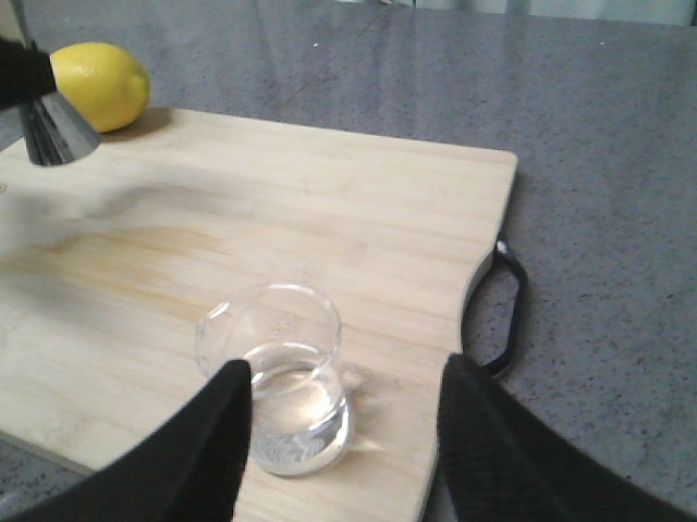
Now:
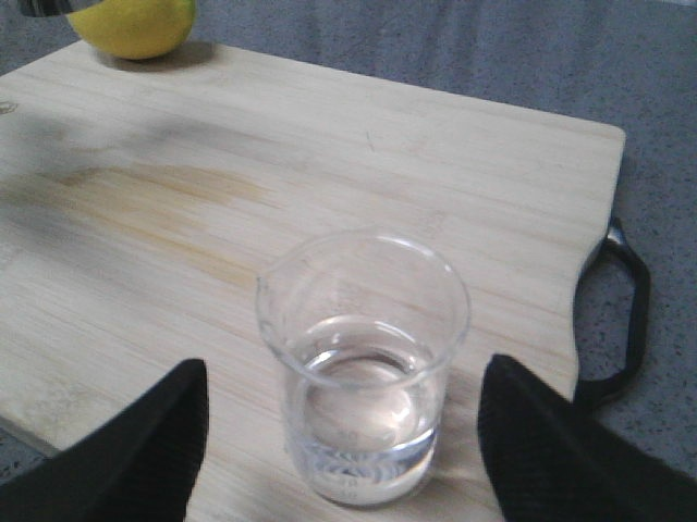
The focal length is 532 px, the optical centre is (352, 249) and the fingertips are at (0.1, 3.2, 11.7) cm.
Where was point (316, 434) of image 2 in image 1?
[261, 429]
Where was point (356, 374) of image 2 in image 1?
[285, 382]
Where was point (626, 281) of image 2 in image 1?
[514, 284]
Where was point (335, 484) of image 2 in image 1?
[275, 461]
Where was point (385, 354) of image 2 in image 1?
[304, 365]
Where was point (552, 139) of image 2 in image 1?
[456, 170]
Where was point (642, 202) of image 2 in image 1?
[534, 214]
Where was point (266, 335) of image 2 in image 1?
[203, 367]
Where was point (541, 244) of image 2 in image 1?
[441, 262]
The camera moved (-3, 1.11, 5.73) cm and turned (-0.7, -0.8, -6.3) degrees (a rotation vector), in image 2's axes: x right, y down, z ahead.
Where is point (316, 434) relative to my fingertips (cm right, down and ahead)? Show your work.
In image 1: (261, 429)
Lens distortion: small
Without the rotation = (261, 429) rotated by (0.7, 0.8, 6.3) degrees = (250, 411)
Disparity in x = 250 − 316 = -66 px
Pixels from centre = 250 − 352 = -102 px
Depth = (focal length × move right − pixels from centre × move ahead) ÷ disparity = (532 × (-3) − (-102) × 5.73) ÷ (-66) = (-1596 − (-584.46)) ÷ (-66) = -1011.54 ÷ (-66) = 15.3 cm
Right of the camera = (x − centre x) × depth ÷ focal length = (316 − 352) × 15.3 ÷ 532 = -1.0 cm
Down from the camera = (y − centre y) × depth ÷ focal length = (434 − 249) × 15.3 ÷ 532 = 5.3 cm
From the fingertips = (right, down, depth) − fingertips = (-1.0, 5.3, 15.3) − (0.1, 3.2, 11.7) = (-1.1, 2.1, 3.6) cm
Between the fingers? no
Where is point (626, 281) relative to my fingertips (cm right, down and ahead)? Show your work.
In image 1: (514, 284)
Lens distortion: small
Without the rotation = (514, 284) rotated by (0.7, 0.8, 6.3) degrees = (517, 296)
Disparity in x = 517 − 626 = -109 px
Pixels from centre = 517 − 352 = 165 px
Depth = (focal length × move right − pixels from centre × move ahead) ÷ disparity = (532 × (-3) − 165 × 5.73) ÷ (-109) = (-1596 − 945.45) ÷ (-109) = -2541.45 ÷ (-109) = 23.3 cm
Right of the camera = (x − centre x) × depth ÷ focal length = (626 − 352) × 23.3 ÷ 532 = 12.0 cm
Down from the camera = (y − centre y) × depth ÷ focal length = (281 − 249) × 23.3 ÷ 532 = 1.4 cm
From the fingertips = (right, down, depth) − fingertips = (12.0, 1.4, 23.3) − (0.1, 3.2, 11.7) = (11.9, -1.8, 11.6) cm
Between the fingers? no
